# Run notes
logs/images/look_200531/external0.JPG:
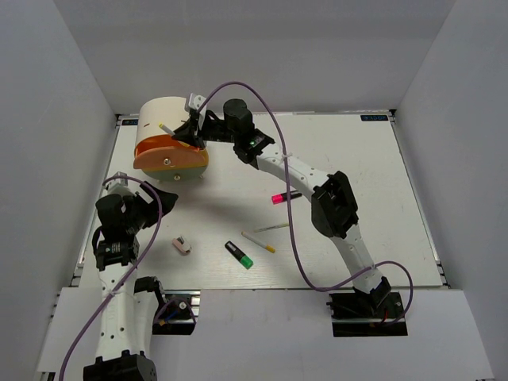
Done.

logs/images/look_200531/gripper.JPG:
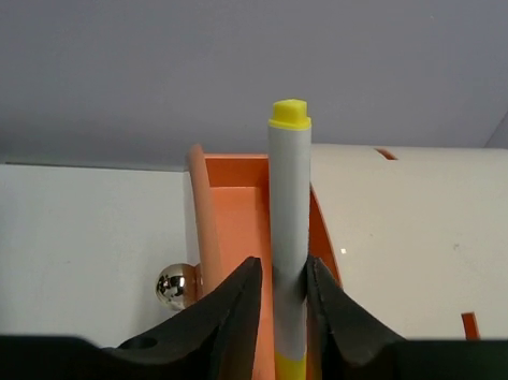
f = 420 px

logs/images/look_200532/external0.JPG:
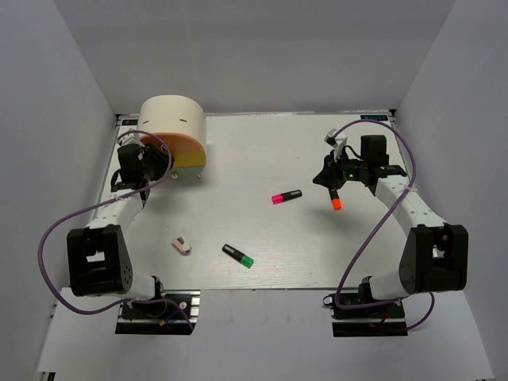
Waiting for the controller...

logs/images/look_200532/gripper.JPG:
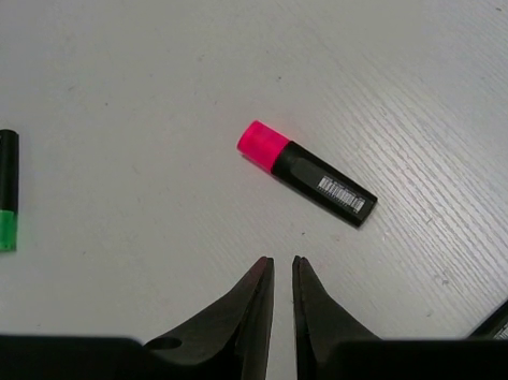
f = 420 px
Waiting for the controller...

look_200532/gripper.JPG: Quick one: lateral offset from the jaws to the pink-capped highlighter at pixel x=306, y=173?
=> 0.9 cm to the right.
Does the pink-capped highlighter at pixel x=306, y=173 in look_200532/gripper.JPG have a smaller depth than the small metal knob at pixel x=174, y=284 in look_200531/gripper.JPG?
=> No.
